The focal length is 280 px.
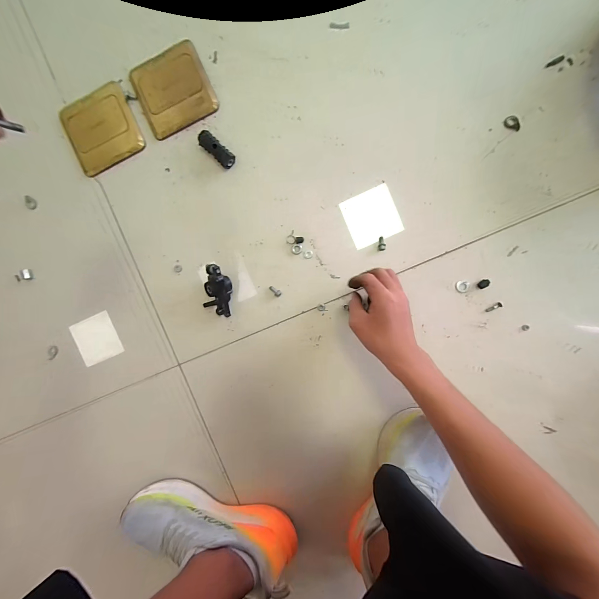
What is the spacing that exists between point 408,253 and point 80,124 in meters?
0.572

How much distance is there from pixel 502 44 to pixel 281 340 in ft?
1.809

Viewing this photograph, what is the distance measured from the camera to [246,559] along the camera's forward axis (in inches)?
14.59

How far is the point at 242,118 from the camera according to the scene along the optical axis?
45.4 centimetres

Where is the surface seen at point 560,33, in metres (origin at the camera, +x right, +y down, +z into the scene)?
(0.372, -0.379, 0.428)

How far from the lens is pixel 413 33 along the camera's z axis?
433 millimetres

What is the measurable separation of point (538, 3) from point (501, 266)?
1.231 feet

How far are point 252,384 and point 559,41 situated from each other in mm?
683

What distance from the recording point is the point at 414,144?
0.438 meters

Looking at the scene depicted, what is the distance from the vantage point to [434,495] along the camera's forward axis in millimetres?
379

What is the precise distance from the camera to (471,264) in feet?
1.451

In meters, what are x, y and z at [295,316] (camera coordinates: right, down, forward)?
(-0.007, 0.029, 0.458)

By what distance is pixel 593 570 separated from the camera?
21.0 centimetres

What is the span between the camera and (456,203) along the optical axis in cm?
44.3

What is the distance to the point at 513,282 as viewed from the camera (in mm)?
437

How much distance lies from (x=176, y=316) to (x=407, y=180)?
0.430 meters

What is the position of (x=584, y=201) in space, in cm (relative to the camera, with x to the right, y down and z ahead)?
(41.6, -14.2, 43.0)

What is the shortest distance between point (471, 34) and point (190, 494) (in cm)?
83.8
